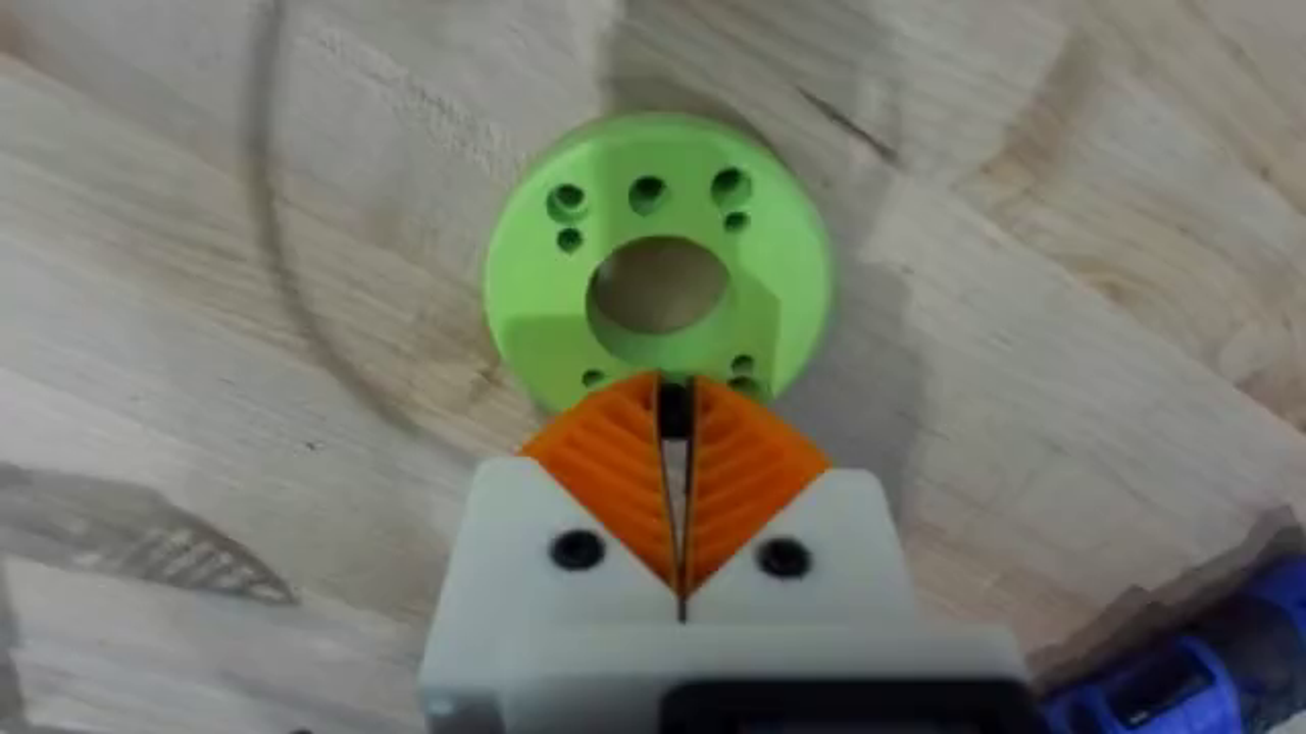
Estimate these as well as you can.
In reality, the lime-green disc is 3 inches wide.
The small dark screw at 578,547 is at a depth of 6 inches.
